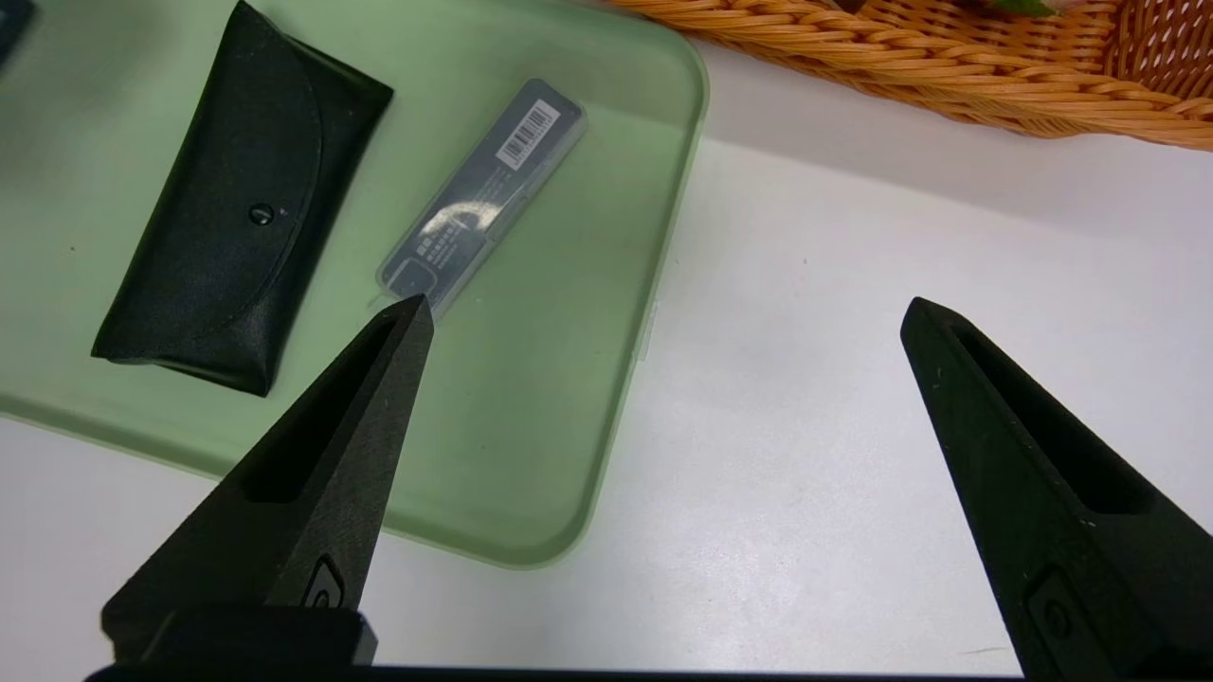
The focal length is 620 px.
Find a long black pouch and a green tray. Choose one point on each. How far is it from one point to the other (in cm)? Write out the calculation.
Long black pouch: at (200, 318), depth ≈ 27.5 cm
Green tray: at (536, 339), depth ≈ 30.2 cm
Gap in the image plane ≈ 14.9 cm
Depth gap = 30.2 - 27.5 = 2.7 cm
Total distance = √(gap in the image plane² + depth gap²) = √(14.9² + 2.7²) = 15.1 cm
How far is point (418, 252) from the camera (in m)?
0.291
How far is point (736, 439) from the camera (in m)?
0.298
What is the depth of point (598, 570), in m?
0.298
